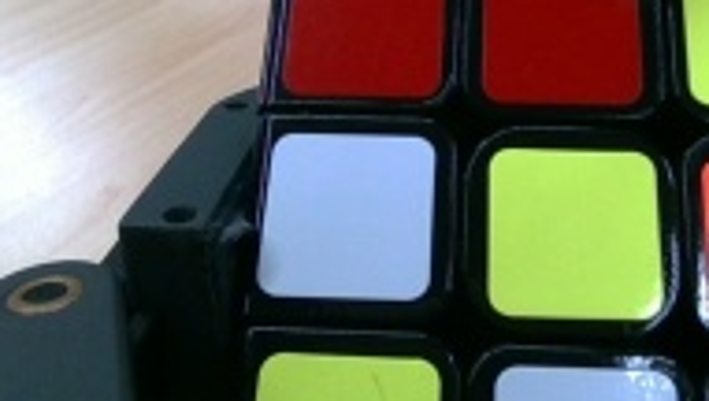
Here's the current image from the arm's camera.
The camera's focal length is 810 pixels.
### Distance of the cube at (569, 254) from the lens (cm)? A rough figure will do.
8 cm

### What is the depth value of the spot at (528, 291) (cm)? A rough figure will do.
8 cm

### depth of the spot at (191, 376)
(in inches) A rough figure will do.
3 in

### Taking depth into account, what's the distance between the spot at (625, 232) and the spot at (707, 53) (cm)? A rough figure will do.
2 cm

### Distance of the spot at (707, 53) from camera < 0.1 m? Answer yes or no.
yes

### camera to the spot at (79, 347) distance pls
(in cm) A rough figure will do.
7 cm

